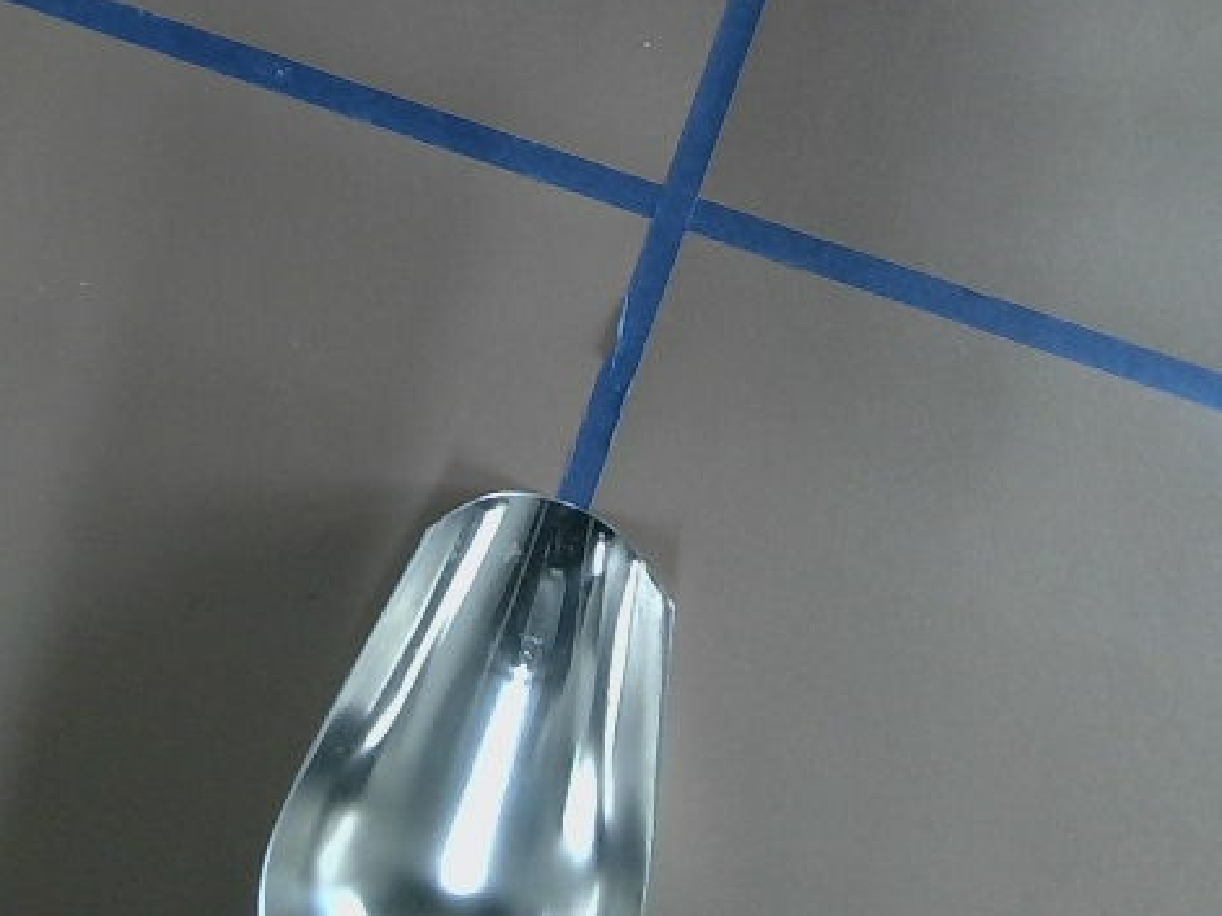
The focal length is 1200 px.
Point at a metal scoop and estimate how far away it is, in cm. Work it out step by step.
Position in the image: (473, 787)
Opposite edges: (336, 703), (656, 730)
Apparent size = sqrt((656 - 336)^2 + (730 - 703)^2) = 321 px
Real size ≈ 8.7 cm
Depth = focal length * real size / apparent size = 1200 * 8.7 / 321 = 32.5 cm
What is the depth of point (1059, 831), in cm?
34.0
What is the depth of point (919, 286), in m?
0.340
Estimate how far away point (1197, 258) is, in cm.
34.0
